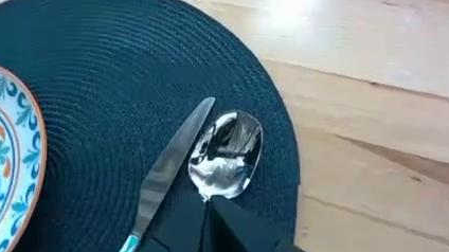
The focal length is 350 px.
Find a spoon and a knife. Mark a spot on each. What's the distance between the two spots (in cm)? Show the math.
Spoon: at (222, 161), depth ≈ 20.8 cm
Knife: at (161, 186), depth ≈ 23.0 cm
Difference in the image plane ≈ 4.2 cm
Depth difference = 23.0 - 20.8 = 2.2 cm
Total distance = √(difference in the image plane² + depth difference²) = √(4.2² + 2.2²) = 4.7 cm
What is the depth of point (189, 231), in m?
0.079
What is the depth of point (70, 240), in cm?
23.1
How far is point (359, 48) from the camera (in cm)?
25.0
